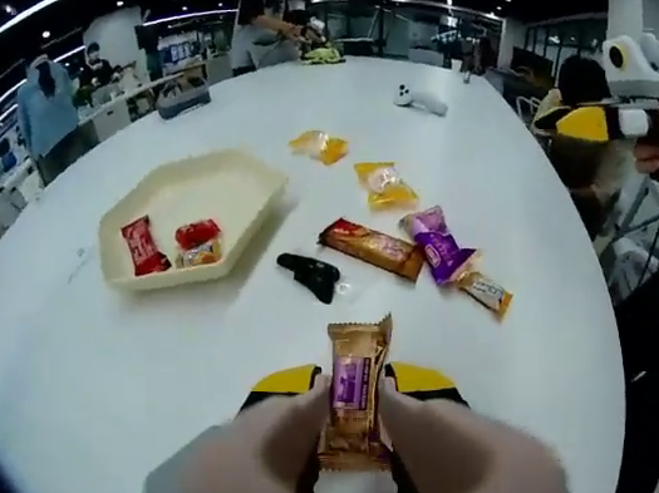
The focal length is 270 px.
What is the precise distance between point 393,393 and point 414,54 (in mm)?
5558

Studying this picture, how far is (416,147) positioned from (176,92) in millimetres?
683

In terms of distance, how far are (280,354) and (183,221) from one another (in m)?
0.179

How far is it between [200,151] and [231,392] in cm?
38.0

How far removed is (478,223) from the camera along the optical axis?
242mm

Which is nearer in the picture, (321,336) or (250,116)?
(321,336)

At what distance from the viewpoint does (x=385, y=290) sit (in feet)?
0.631

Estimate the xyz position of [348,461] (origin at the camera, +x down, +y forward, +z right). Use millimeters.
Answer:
(88, 82, 6)

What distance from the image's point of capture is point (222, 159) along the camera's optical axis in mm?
301

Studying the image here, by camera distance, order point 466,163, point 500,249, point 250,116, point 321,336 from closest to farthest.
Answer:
point 321,336, point 500,249, point 466,163, point 250,116

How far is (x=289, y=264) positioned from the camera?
202 millimetres

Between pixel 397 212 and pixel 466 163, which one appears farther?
pixel 466 163

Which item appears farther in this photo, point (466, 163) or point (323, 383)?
point (466, 163)

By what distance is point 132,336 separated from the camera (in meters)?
0.161

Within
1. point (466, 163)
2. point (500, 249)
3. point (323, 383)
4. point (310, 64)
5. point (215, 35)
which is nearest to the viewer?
point (323, 383)

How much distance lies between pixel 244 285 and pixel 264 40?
5.015ft

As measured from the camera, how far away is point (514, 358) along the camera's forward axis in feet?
0.468

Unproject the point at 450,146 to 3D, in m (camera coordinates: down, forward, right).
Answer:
(-0.163, 0.375, 0.193)

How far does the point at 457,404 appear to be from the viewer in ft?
0.203

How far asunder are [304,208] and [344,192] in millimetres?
49

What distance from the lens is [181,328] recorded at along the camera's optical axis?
170mm

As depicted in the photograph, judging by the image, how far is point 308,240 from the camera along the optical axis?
23.2 centimetres

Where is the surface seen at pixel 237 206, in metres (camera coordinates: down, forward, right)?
(-0.041, 0.263, -0.096)
